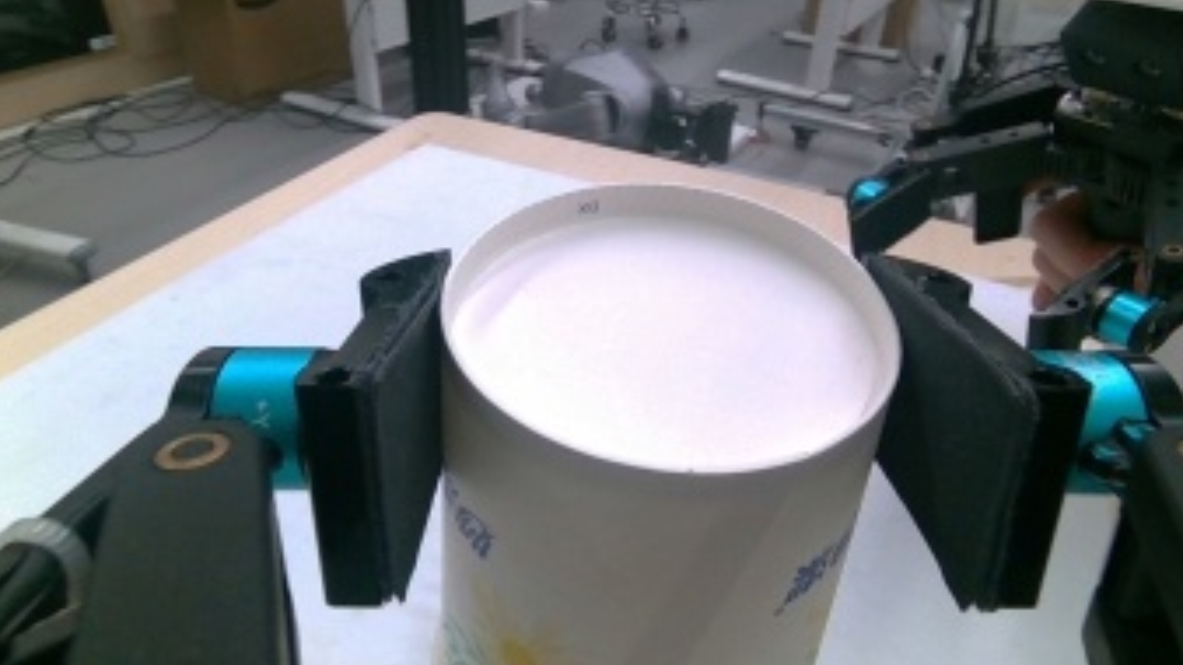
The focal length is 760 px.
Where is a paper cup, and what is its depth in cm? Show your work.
Location: (673, 330)
Edges: (446, 450), (870, 459)
Span in the image = sqrt((870 - 446)^2 + (459 - 450)^2) = 424 px
Physical span: about 4.9 cm
Distance = focal length * physical span / span in the image = 760 * 4.9 / 424 = 8.8 cm
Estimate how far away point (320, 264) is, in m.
0.479
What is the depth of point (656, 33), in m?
3.177
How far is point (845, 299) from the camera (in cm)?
10.2
